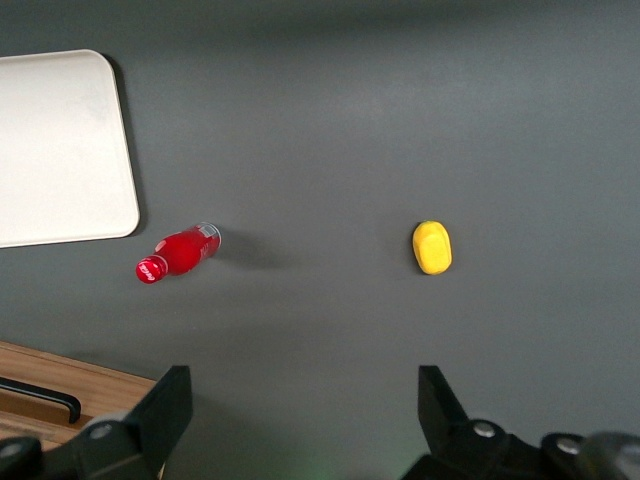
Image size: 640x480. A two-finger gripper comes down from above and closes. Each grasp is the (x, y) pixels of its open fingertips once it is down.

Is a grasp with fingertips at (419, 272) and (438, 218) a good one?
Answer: Yes

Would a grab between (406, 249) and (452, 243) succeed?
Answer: Yes

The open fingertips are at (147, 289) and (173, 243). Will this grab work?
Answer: Yes

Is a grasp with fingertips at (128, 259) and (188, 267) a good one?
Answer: Yes

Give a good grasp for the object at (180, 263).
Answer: [[140, 243], [176, 286]]

